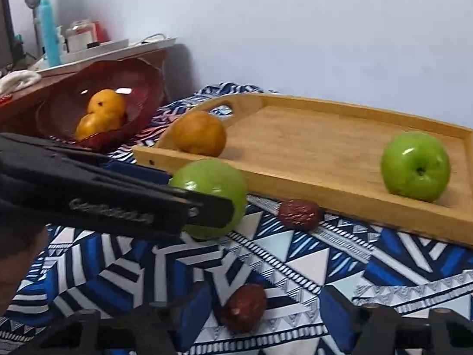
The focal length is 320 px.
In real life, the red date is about 30 mm long.
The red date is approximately 21 mm in width.
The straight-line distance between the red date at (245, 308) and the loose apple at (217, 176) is 90 mm.
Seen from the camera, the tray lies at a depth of 221 mm.
